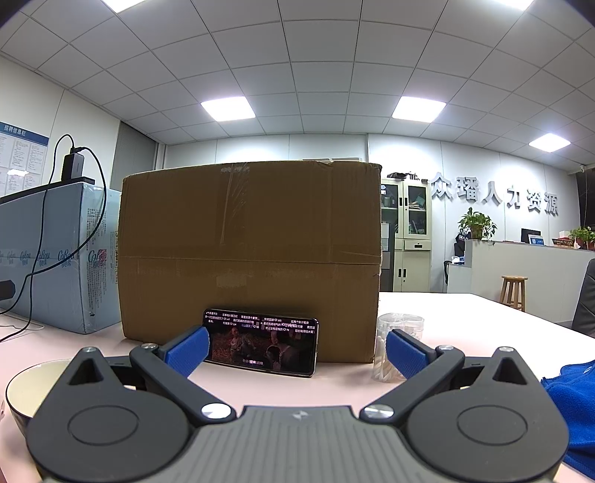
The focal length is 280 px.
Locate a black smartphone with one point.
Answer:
(260,345)

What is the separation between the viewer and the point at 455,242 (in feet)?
11.780

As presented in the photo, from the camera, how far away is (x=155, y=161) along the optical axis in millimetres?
3940

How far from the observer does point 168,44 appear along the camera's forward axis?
1.618 metres

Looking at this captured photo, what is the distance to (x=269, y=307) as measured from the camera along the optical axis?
0.371 metres

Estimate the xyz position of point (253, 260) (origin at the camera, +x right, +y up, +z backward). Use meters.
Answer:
(-0.060, 0.004, -0.368)

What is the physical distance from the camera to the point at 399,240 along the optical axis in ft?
11.756

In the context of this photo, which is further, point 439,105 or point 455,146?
point 455,146

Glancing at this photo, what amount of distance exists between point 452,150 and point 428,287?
7.138 ft

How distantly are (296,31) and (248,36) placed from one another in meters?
0.399

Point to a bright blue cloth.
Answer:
[572,393]

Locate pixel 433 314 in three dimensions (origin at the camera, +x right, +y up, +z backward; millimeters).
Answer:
(334, -127, -626)

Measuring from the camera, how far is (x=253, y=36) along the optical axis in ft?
5.559

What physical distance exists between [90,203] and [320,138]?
156.96 inches

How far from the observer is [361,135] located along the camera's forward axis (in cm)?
382.7

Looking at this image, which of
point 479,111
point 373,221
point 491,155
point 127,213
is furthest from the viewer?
point 491,155

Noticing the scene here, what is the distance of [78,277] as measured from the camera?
1.221 feet

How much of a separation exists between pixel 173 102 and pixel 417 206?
3.464 metres

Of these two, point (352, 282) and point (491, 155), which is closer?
point (352, 282)
